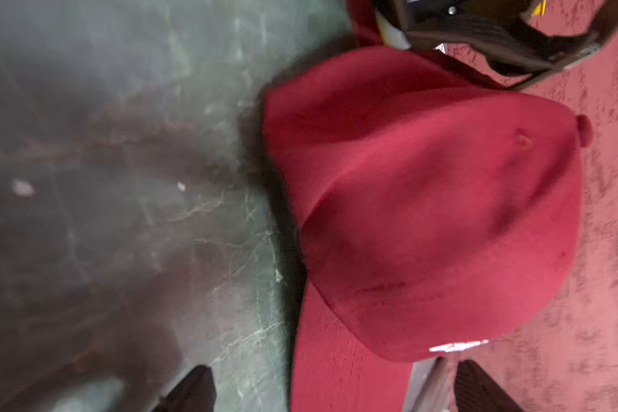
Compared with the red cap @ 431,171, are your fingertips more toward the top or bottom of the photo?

bottom

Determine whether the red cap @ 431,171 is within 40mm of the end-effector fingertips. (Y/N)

N

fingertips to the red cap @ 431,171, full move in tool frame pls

right by 36mm, up by 46mm, forward by 45mm

